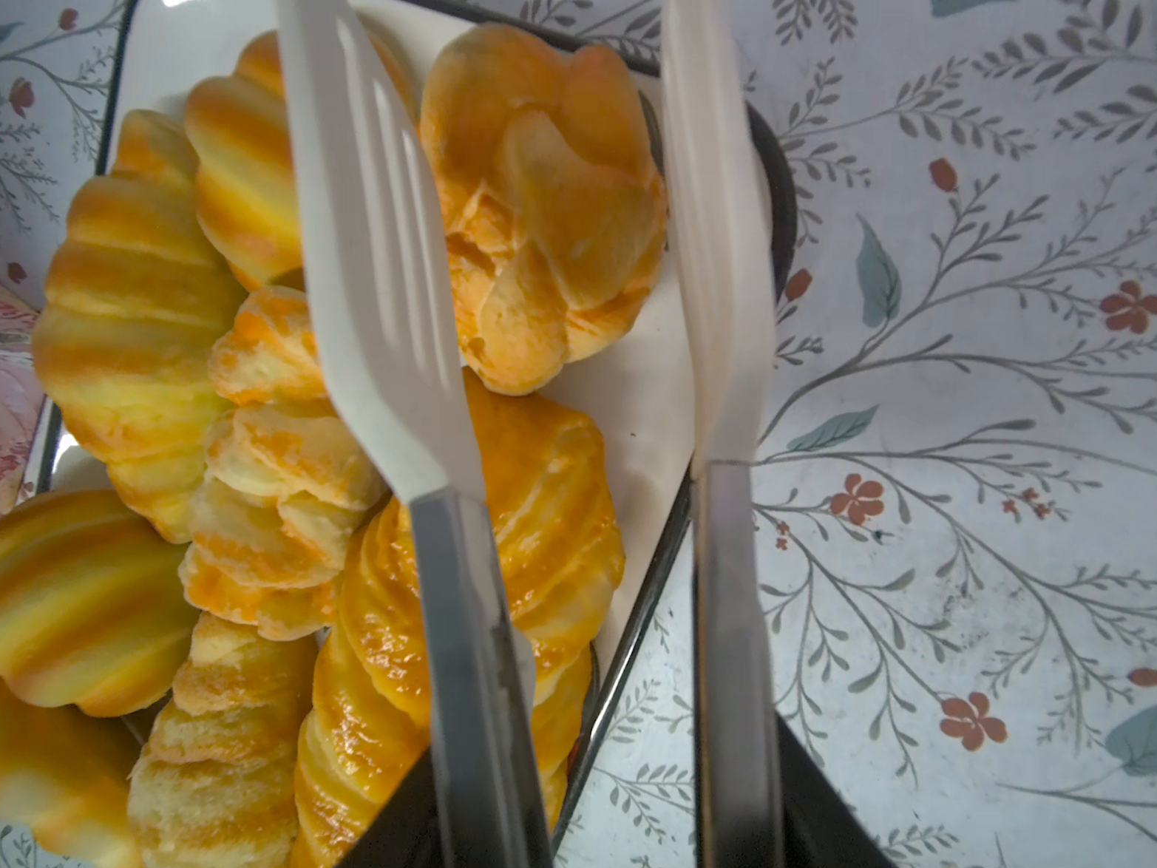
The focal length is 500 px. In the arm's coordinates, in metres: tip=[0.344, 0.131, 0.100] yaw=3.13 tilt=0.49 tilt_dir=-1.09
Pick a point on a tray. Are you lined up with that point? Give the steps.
Tray: pixel (180, 41)
Spot straight below the gripper: (662, 587)
Offset right in the picture ≈ -0.190 m
Offset up in the picture ≈ 0.188 m
Picture right, in the arm's axes = (cos(yaw), sin(yaw)) = (cos(3.13), sin(3.13)) = (-1.000, 0.012)
Picture up, in the arm's axes = (-sin(yaw), cos(yaw)) = (-0.012, -1.000)
Move = offset right * picture right + offset up * picture up = -0.190 * (-1.000, 0.012) + 0.188 * (-0.012, -1.000) = (0.188, -0.190) m
Goal = tip + move = (0.344, 0.131) + (0.188, -0.190) = (0.532, -0.059) m
Distance to move = sqrt(0.188^2 + (-0.190)^2) = 0.267 m
Lined up (within 0.02 m)? 0.267 >= 0.02, so no
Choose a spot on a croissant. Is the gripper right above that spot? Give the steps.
Croissant: pixel (209, 796)
Spot straight below the gripper: (662, 587)
Offset right in the picture ≈ -0.152 m
Offset up in the picture ≈ -0.072 m
Picture right, in the arm's axes = (cos(yaw), sin(yaw)) = (cos(3.13), sin(3.13)) = (-1.000, 0.012)
Picture up, in the arm's axes = (-sin(yaw), cos(yaw)) = (-0.012, -1.000)
Move = offset right * picture right + offset up * picture up = -0.152 * (-1.000, 0.012) + (-0.072) * (-0.012, -1.000) = (0.153, 0.070) m
Goal = tip + move = (0.344, 0.131) + (0.153, 0.070) = (0.497, 0.201) m
Distance to move = sqrt(0.153^2 + 0.070^2) = 0.168 m
Lined up (within 0.02 m)? 0.168 >= 0.02, so no
